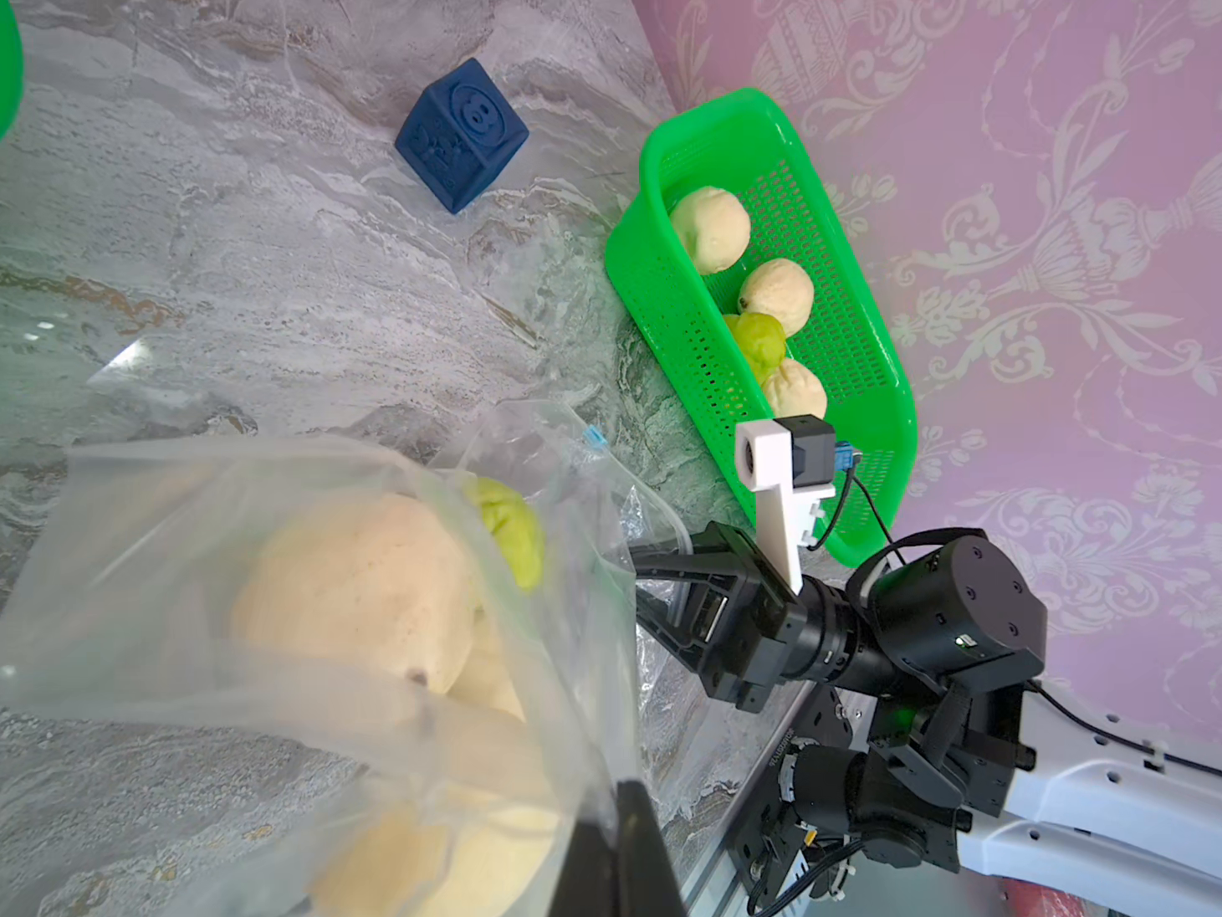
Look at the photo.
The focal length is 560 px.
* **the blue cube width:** 7.4 centimetres
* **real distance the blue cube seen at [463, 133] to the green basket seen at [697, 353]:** 21.6 centimetres
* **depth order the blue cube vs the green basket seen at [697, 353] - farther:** the green basket
